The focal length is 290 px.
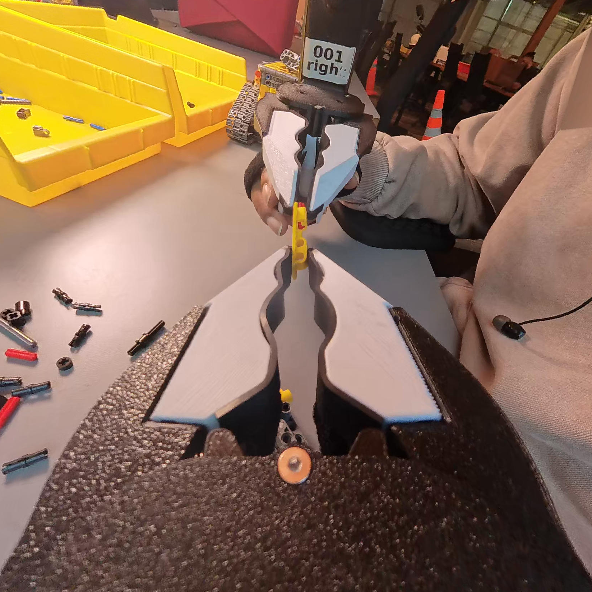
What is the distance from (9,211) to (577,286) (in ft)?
1.486

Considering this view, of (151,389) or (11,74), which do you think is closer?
(151,389)

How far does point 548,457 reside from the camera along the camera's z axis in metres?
0.178

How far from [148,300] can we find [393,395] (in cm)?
21.4

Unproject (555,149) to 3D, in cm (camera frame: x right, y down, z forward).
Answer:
(21.3, -12.1, 22.8)

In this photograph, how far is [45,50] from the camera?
1.188ft

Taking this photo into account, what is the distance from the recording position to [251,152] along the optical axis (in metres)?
0.473

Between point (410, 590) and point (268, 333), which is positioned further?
point (268, 333)

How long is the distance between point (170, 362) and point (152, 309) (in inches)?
6.56

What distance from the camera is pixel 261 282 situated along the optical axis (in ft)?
0.357

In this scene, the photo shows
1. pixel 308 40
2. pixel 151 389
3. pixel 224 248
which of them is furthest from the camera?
pixel 224 248

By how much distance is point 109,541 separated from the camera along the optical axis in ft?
0.150

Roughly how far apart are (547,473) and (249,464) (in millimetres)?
222

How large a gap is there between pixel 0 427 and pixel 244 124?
464 millimetres

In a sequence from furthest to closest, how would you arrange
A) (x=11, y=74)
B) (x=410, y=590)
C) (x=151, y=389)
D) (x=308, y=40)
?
1. (x=11, y=74)
2. (x=308, y=40)
3. (x=151, y=389)
4. (x=410, y=590)

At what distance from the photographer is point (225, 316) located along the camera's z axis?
0.307 feet

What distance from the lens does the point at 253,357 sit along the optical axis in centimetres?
7.9

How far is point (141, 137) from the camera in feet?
1.091

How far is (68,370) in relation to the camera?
0.183 m

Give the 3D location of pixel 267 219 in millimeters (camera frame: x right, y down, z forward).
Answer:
(-22, -60, 222)

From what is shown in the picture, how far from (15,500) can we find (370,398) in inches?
6.97

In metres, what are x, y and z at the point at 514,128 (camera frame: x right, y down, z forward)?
(0.230, -0.177, 0.292)

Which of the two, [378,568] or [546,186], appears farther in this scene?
[546,186]
